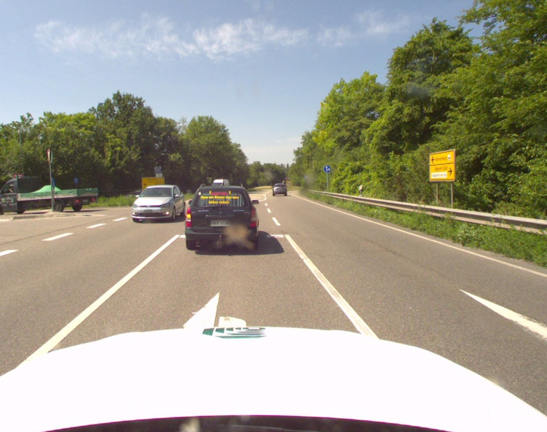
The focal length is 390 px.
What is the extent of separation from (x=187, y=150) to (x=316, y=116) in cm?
3194

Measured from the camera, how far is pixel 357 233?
38.0 ft

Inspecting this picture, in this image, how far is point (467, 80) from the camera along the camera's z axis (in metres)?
14.8

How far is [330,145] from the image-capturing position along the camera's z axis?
4154 centimetres

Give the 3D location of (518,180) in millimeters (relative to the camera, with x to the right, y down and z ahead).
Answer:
(7240, -1101, 12518)

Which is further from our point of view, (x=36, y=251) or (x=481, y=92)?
(x=481, y=92)

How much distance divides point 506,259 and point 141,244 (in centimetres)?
778

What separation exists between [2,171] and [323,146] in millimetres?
33985

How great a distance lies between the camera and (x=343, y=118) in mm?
38205

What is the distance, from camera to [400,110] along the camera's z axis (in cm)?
2282

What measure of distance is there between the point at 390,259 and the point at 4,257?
25.8 ft

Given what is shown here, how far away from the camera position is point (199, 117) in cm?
7595

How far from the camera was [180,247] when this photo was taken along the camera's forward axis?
9.02 metres

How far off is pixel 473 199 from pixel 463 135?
2.22 m

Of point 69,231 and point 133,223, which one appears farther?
point 133,223

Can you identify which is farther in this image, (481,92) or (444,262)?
(481,92)

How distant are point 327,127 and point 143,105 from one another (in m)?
28.7

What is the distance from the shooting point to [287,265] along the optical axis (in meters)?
7.22

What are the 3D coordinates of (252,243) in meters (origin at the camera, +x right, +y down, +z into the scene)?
(-0.52, 0.59, 8.74)

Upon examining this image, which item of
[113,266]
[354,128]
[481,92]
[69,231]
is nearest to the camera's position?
[113,266]

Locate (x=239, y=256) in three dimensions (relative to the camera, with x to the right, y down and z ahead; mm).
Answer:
(-747, 814, 8041)

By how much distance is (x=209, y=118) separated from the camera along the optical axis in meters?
76.5

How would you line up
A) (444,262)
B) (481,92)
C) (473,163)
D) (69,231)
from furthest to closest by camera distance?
(473,163) → (481,92) → (69,231) → (444,262)
